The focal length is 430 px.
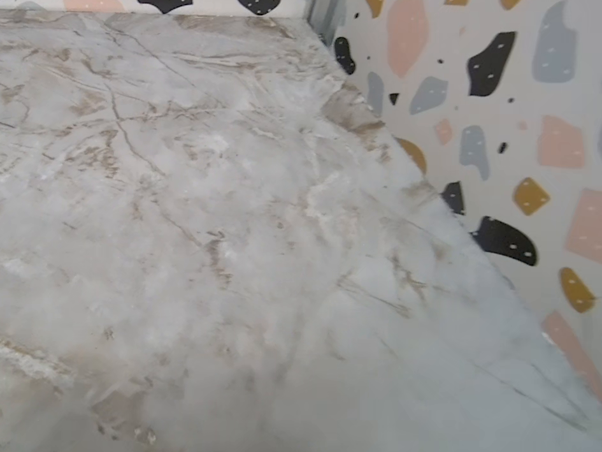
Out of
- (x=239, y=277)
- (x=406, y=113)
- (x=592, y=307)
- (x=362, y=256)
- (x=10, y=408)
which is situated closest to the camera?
(x=10, y=408)

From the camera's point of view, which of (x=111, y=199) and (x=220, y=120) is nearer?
(x=111, y=199)

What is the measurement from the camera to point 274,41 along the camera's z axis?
0.401 m

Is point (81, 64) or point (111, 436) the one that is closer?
point (111, 436)

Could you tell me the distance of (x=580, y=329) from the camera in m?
0.287

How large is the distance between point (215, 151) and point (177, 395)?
155 millimetres

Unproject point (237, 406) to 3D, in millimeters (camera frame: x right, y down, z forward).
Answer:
(-27, 70, 172)

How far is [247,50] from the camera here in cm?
37.6

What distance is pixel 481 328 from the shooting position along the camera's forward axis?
0.808 ft

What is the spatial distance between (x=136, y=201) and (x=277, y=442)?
13.8cm

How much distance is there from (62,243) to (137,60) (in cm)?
17.8

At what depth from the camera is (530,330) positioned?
257mm

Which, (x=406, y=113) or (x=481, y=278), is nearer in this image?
(x=481, y=278)

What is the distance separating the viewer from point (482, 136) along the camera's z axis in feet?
1.105

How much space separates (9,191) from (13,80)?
0.104 metres

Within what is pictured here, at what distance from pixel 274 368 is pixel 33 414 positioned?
101 millimetres

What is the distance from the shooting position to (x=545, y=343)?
0.834 feet

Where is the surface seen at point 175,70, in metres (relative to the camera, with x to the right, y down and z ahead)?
(-0.099, -0.113, 0.326)

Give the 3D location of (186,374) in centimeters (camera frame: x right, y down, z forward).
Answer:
(-4.9, 5.9, 17.3)

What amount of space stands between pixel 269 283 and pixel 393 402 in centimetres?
7.5

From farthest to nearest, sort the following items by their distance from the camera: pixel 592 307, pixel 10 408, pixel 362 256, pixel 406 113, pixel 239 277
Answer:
pixel 406 113 > pixel 592 307 > pixel 362 256 > pixel 239 277 > pixel 10 408

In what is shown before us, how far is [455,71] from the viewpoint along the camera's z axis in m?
0.354

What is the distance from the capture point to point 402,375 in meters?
0.210
